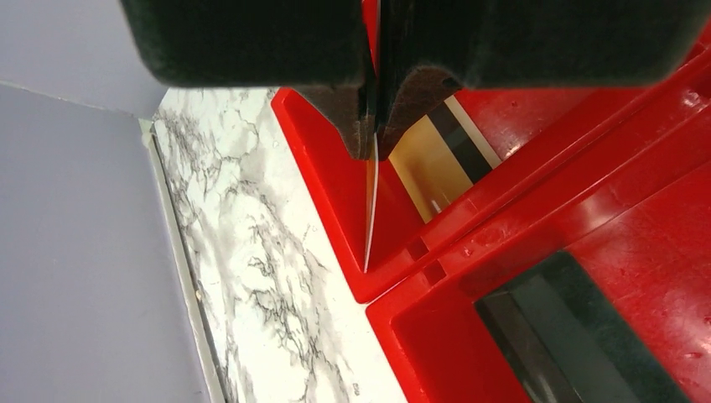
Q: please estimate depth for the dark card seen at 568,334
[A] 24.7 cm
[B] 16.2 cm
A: [B]
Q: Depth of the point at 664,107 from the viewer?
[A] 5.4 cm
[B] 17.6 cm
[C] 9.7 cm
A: [C]
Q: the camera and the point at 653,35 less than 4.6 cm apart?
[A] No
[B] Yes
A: [B]
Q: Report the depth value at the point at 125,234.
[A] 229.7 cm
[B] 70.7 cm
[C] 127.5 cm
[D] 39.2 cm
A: [D]
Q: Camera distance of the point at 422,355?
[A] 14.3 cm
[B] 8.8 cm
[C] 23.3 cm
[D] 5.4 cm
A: [A]
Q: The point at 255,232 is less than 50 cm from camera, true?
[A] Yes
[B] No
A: [A]
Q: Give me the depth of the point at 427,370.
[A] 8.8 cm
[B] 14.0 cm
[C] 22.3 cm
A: [B]
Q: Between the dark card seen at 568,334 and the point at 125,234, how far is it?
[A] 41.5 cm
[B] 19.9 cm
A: [A]
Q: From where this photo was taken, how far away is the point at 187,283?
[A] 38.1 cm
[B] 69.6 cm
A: [A]
